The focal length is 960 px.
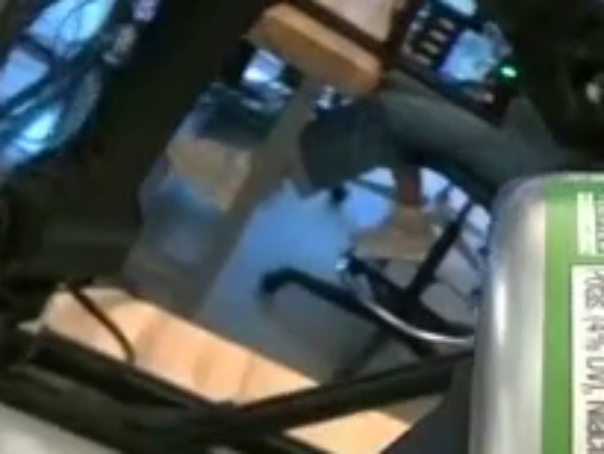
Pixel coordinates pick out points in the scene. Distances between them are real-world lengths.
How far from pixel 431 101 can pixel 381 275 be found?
0.637 m

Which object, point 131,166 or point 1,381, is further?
point 1,381

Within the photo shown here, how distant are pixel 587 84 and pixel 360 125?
85.71 inches

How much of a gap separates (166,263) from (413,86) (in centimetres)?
76.3

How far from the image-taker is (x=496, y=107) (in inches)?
100.53

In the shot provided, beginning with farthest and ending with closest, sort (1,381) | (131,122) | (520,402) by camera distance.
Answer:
(1,381)
(131,122)
(520,402)

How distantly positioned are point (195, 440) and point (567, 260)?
2.143 feet

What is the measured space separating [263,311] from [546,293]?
2599 millimetres

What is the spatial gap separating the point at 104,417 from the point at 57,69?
2218 mm

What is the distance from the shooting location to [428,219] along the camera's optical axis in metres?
2.989

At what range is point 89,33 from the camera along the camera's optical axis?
292.5cm

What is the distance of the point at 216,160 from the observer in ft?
8.895

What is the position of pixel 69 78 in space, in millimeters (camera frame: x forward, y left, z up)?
(2837, 601, 403)

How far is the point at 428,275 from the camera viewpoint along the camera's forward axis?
2930 millimetres

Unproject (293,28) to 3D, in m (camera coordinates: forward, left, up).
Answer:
(1.994, 0.008, 0.400)

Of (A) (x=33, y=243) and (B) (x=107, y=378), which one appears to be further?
(B) (x=107, y=378)

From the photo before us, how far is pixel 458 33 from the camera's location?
267.4 centimetres

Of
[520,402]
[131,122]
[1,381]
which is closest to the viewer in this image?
[520,402]

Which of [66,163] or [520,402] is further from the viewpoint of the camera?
[66,163]

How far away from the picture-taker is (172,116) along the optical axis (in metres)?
0.602

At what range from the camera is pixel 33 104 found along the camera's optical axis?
2.678 metres

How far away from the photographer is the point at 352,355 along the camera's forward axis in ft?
8.792

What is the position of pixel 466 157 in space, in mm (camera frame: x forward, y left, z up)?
(2512, -436, 185)
